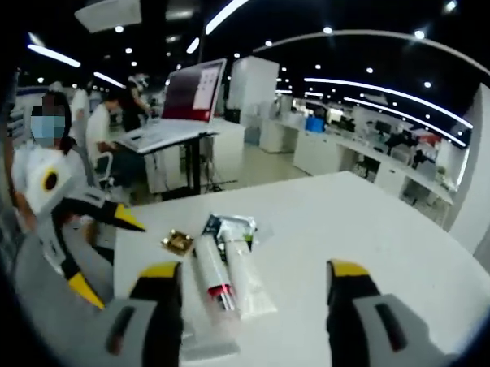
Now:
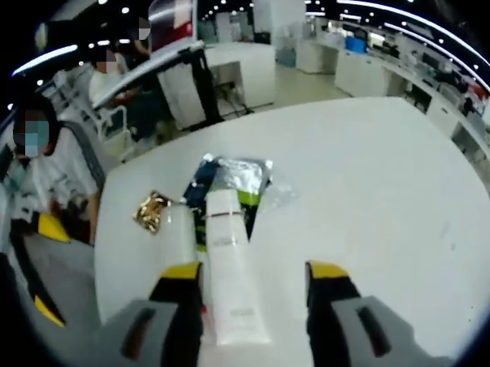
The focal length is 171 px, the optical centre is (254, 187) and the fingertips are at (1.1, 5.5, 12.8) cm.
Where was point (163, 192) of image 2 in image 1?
[181, 230]
